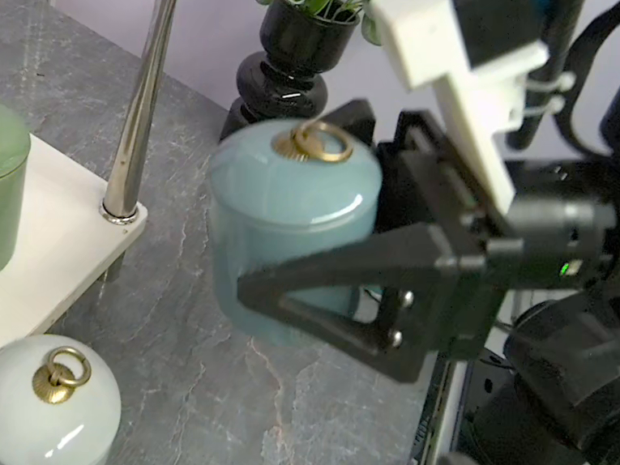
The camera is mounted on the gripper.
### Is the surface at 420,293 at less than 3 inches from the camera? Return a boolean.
false

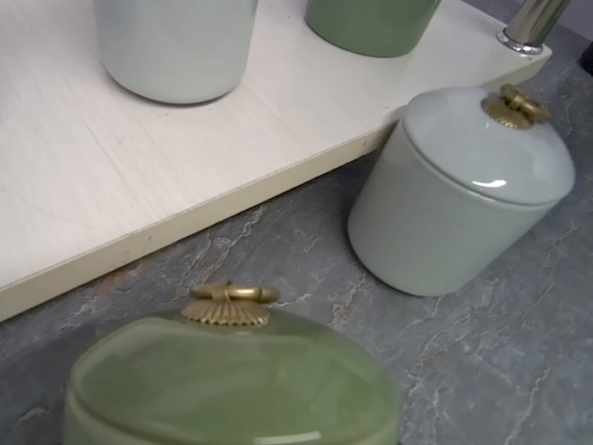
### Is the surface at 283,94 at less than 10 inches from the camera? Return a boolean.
true

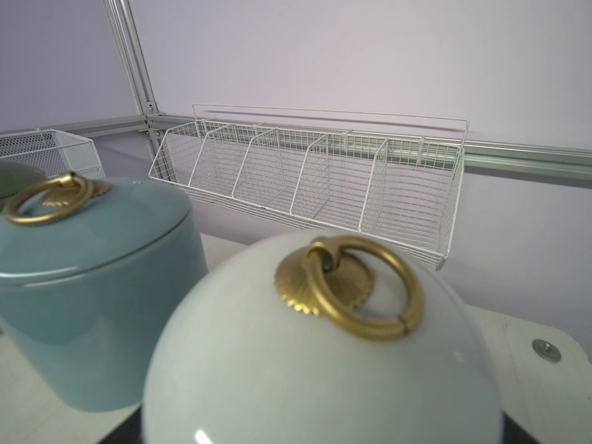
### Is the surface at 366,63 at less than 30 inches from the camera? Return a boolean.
true

